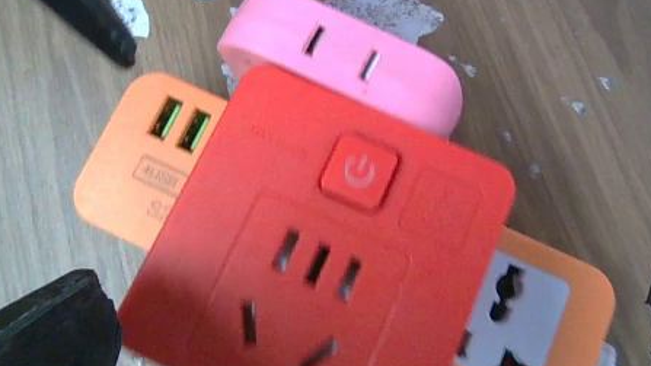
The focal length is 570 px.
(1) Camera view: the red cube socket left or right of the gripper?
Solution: left
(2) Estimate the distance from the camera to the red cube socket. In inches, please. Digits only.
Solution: 4.2
